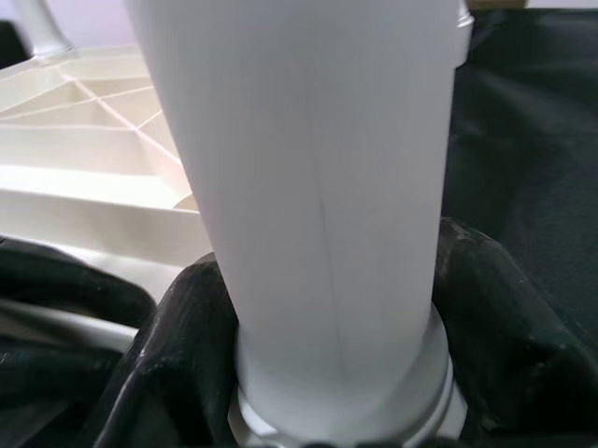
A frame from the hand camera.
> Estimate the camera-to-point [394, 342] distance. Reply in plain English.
Estimated at 59 millimeters.
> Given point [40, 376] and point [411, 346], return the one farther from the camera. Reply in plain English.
Point [40, 376], it's more distant.
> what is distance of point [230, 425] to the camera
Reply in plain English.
It's 67 millimeters away.
